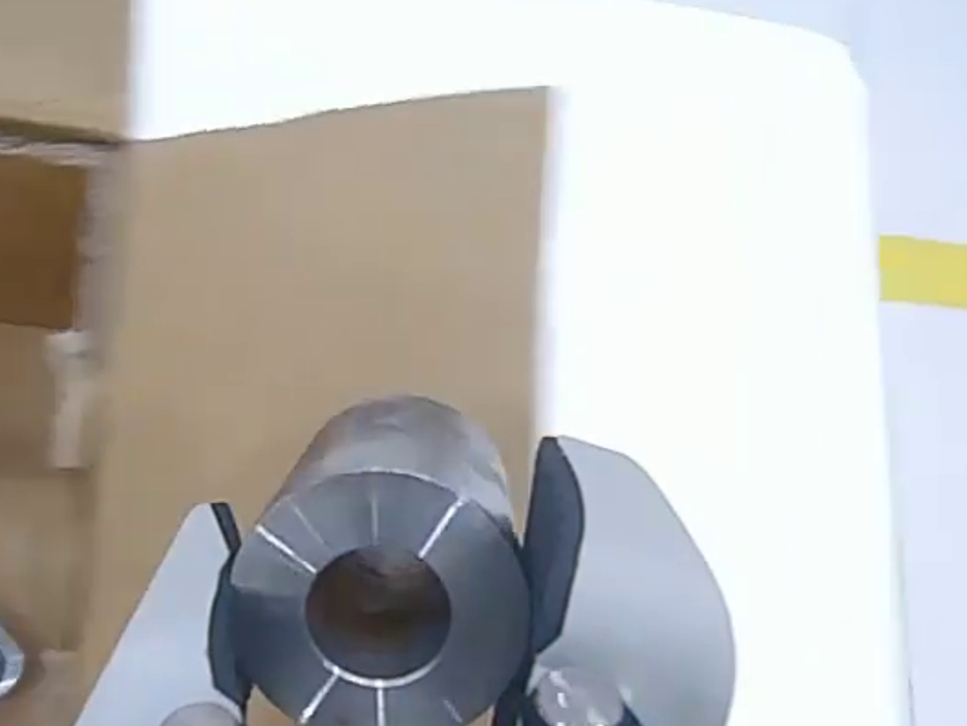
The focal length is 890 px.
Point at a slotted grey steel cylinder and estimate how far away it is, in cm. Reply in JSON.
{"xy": [379, 584], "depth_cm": 11.2}
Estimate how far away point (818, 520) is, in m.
0.450
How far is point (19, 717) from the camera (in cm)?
36.0
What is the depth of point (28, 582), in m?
0.368
